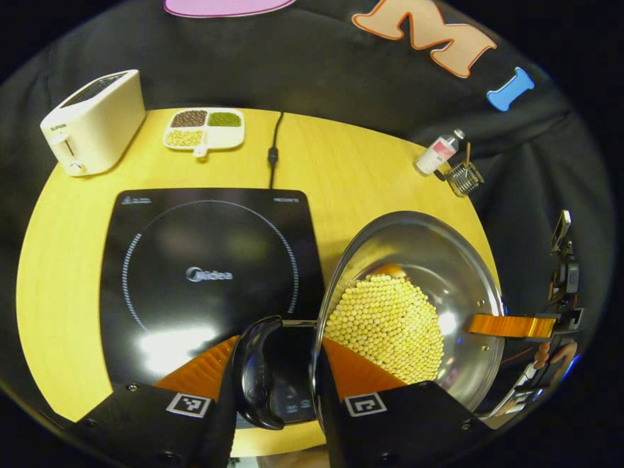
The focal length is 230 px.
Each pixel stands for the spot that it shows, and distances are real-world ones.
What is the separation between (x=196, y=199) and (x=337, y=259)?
0.222 meters

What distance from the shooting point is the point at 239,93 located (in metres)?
0.400

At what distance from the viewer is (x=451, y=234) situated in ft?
0.672

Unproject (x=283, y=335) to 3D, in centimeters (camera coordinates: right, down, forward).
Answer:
(-1.5, 6.7, 12.0)

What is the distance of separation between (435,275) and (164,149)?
47.9 centimetres

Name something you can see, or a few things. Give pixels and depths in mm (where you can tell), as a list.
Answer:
- black induction cooktop [207, 261]: 223 mm
- cream toaster [93, 121]
- round wooden table [59, 267]
- steel pot [427, 254]: 221 mm
- bottle [437, 154]: 479 mm
- wire basket [461, 176]

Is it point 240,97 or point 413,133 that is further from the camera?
point 413,133

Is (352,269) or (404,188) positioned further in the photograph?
(404,188)

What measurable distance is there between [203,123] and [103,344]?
45.8 cm

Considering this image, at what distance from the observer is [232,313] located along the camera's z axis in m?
0.209

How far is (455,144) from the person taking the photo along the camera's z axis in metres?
0.440

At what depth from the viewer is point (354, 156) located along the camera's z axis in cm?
48.2

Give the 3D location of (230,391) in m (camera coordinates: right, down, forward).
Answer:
(-0.032, 0.077, 0.071)

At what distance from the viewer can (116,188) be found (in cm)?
25.9

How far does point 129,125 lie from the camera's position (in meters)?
0.277

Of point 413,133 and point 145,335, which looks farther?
point 413,133

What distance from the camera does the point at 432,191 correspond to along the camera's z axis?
54.4 centimetres

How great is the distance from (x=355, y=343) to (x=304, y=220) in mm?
183
